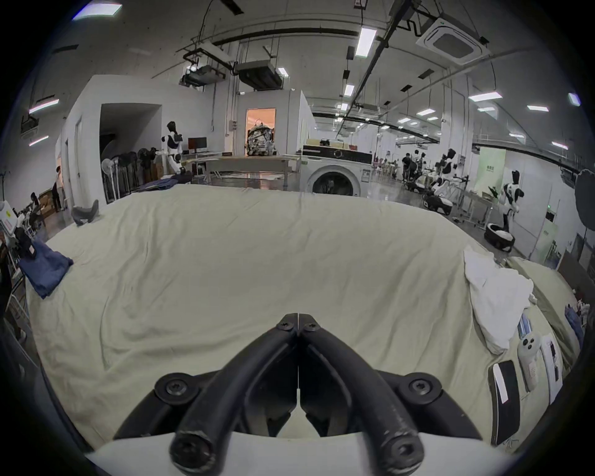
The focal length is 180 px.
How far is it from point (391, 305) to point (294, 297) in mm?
174

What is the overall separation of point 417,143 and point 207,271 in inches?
333.20

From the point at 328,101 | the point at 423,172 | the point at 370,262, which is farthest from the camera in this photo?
the point at 328,101

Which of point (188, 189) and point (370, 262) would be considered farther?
point (188, 189)

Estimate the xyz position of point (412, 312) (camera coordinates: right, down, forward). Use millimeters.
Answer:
(203, 132, 252)

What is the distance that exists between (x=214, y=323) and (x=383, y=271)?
0.342 meters

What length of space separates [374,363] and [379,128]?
8.166 metres

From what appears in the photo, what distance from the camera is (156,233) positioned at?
0.420 meters

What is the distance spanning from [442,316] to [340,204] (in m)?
0.610

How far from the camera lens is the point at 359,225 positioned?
55.9cm

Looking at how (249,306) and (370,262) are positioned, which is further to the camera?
(370,262)

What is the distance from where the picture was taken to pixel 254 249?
0.402 m

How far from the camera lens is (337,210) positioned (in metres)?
0.677

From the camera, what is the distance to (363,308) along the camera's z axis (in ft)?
0.883

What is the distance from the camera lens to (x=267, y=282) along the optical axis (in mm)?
314

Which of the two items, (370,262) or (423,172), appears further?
(423,172)

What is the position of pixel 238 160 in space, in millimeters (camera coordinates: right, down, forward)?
(-470, -614, 1262)

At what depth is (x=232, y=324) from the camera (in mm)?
230

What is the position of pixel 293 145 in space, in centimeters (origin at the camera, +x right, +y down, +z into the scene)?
(-13.9, -331.9, 578.9)

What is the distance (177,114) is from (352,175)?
18.401 ft

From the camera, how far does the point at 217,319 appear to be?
23.2cm

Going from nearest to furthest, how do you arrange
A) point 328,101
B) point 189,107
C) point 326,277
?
1. point 326,277
2. point 189,107
3. point 328,101

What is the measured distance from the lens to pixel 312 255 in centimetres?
39.8
